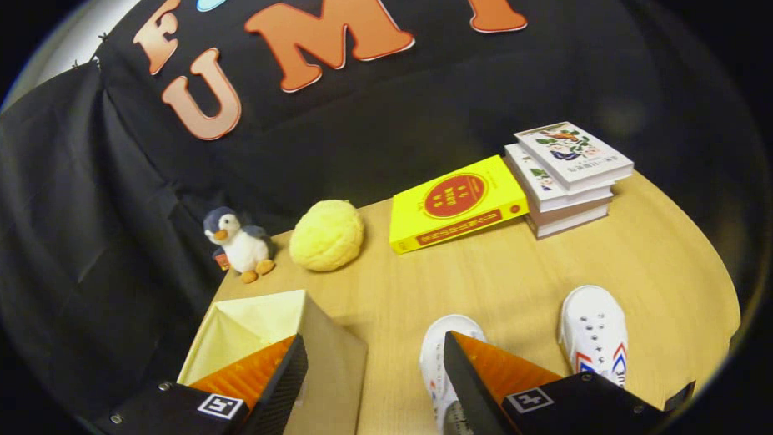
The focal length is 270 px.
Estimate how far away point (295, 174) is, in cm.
80.7
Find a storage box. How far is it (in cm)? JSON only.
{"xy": [325, 389], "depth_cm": 24.6}
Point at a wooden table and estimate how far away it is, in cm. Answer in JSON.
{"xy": [496, 283], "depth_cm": 38.0}
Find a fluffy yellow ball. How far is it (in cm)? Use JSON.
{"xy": [327, 235], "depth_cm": 51.0}
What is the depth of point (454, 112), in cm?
61.1
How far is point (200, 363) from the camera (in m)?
0.281
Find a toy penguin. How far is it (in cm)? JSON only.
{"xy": [238, 243], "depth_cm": 64.4}
